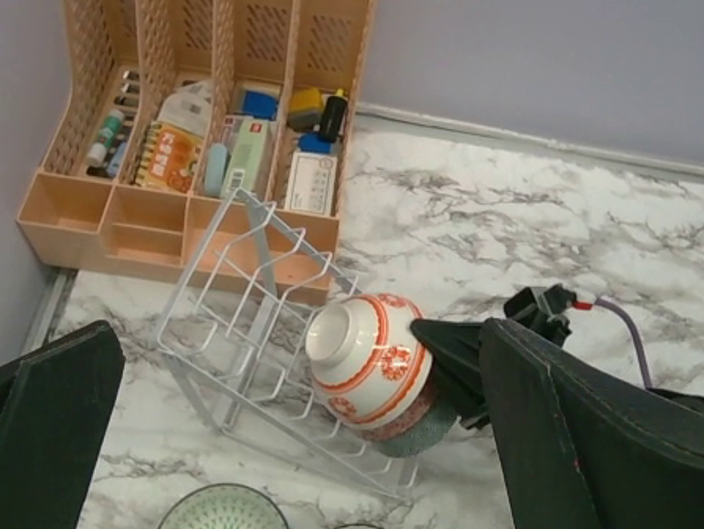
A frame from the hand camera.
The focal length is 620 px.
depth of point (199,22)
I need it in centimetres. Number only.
76.3
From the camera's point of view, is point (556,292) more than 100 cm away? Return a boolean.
false
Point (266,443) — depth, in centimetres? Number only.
62.0
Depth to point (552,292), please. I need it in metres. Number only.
0.558
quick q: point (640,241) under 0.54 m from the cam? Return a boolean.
false
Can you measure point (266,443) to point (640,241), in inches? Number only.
21.4
